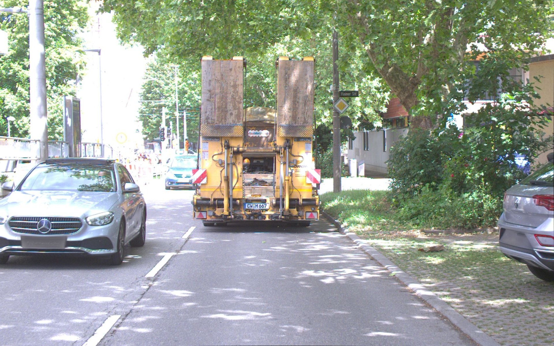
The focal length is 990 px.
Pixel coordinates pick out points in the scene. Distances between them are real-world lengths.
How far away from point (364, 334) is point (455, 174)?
37.4ft

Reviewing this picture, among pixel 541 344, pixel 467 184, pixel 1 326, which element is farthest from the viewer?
pixel 467 184

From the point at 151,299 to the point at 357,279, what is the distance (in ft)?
9.92

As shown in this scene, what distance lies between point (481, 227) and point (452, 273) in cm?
574

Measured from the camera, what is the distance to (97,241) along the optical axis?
1360 cm

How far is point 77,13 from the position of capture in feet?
257

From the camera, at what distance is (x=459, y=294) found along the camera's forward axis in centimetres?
1110

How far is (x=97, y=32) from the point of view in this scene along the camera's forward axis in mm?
79256

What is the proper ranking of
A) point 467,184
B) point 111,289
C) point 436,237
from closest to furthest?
1. point 111,289
2. point 436,237
3. point 467,184

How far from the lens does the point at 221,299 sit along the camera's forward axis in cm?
1105

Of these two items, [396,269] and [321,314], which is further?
[396,269]

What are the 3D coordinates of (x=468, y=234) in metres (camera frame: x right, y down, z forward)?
(3.61, 1.21, 18.47)

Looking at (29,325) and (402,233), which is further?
(402,233)

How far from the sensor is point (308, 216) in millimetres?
19489

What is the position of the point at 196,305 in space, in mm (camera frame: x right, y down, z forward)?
(-829, 1431, 10440)

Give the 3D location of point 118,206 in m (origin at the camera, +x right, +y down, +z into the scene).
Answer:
(-2.24, 0.53, 14.11)

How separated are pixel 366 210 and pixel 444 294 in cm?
1067

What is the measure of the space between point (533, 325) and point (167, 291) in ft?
14.2

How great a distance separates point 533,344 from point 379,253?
777 centimetres

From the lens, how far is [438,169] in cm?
2229

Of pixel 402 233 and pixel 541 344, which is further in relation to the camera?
pixel 402 233

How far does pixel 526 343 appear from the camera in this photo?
27.6ft

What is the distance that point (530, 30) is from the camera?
32.3m
